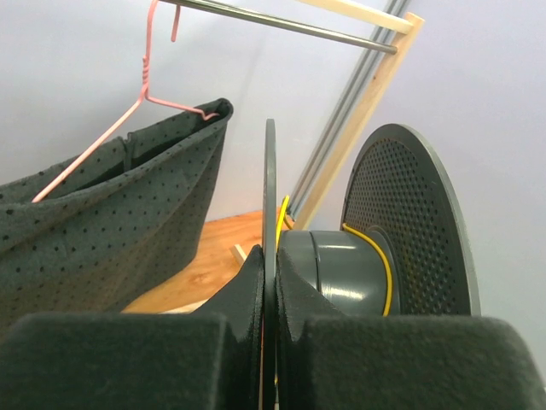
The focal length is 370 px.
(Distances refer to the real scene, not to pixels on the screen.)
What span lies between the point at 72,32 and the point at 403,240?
50.8 cm

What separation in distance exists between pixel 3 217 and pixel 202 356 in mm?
305

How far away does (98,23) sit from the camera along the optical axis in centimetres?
48.8

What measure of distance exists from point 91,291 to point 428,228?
1.377 feet

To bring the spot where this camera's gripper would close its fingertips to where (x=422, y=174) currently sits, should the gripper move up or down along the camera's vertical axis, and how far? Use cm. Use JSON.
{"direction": "up", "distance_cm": 3.2}

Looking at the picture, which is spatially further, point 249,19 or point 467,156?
point 467,156

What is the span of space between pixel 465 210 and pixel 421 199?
2.307 ft

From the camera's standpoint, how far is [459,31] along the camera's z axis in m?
0.716

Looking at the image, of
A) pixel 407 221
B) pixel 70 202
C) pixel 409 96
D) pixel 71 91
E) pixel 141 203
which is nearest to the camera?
pixel 407 221

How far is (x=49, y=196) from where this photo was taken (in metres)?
0.321

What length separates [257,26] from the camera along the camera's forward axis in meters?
0.643

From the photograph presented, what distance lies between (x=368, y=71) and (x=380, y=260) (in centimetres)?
79.3

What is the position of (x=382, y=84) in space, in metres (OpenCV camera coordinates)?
(0.158, -0.174, 0.530)

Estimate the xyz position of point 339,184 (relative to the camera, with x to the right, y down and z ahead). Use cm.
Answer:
(18.0, -5.4, 99.5)

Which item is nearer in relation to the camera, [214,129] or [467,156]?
[214,129]

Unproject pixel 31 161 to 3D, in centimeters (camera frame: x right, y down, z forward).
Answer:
(-37.1, -6.6, 56.0)

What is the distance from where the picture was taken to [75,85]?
524 mm

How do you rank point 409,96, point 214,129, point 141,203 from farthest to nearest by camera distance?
point 409,96
point 214,129
point 141,203

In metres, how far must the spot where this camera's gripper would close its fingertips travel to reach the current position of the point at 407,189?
0.066

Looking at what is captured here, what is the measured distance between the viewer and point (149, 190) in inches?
17.72

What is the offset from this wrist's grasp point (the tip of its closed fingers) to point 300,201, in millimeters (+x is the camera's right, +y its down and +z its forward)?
(84, -31, 955)

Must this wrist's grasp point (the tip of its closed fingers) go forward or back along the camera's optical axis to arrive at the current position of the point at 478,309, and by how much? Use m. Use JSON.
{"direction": "back", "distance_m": 0.036}

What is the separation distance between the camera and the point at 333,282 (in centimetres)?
16.7

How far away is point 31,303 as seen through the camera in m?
0.358

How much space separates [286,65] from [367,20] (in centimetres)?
31.1

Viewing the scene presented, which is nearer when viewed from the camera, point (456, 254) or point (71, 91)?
point (456, 254)

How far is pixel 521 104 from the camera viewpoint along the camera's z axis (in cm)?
65.8
